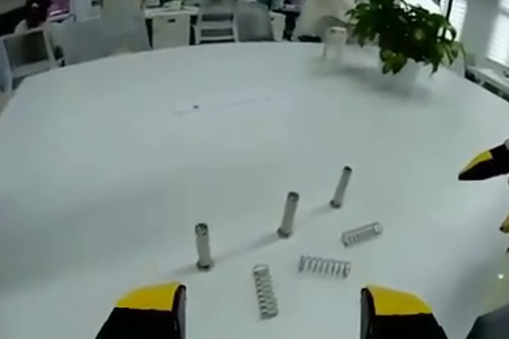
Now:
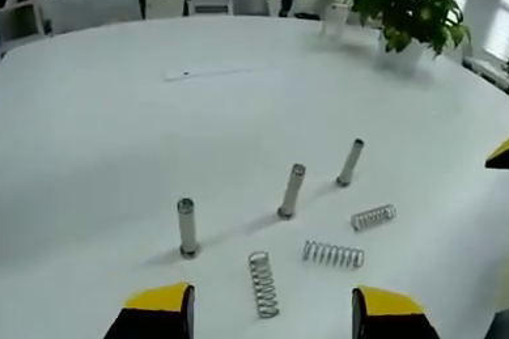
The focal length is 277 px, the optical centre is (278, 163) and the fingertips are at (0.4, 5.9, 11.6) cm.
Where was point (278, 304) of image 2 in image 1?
[277, 306]
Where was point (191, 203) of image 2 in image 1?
[206, 227]
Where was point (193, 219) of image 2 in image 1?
[207, 239]
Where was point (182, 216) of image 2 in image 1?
[199, 237]
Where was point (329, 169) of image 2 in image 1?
[323, 192]
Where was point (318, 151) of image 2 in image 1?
[317, 173]
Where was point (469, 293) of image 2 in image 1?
[449, 300]
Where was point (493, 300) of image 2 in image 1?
[478, 303]
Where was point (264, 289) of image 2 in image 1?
[266, 295]
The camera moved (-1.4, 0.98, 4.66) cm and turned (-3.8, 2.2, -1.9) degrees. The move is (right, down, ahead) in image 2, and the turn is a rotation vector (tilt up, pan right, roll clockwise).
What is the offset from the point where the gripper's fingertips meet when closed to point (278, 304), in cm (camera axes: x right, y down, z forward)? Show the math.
Same point in image 1: (277, 306)
Lens distortion: too large to triangulate
Depth ≈ 18.8 cm
Right of the camera ≈ 0.0 cm
Down from the camera ≈ 10.5 cm
From the fingertips = (right, down, depth) − fingertips = (0.0, 10.5, 18.8) − (0.4, 5.9, 11.6) = (-0.4, 4.6, 7.2) cm
Between the fingers? no
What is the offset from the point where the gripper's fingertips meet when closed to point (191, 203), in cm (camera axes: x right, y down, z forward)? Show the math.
Same point in image 1: (206, 227)
Lens distortion: small
Corrected for the turn = (206, 227) rotated by (3.8, -2.2, 1.9) degrees = (194, 206)
Disparity in x = 194 − 191 = 3 px, too small to triangulate
Depth ≈ 17.6 cm
Right of the camera ≈ -5.7 cm
Down from the camera ≈ 2.7 cm
From the fingertips = (right, down, depth) − fingertips = (-5.7, 2.7, 17.6) − (0.4, 5.9, 11.6) = (-6.1, -3.2, 6.0) cm
Between the fingers? no
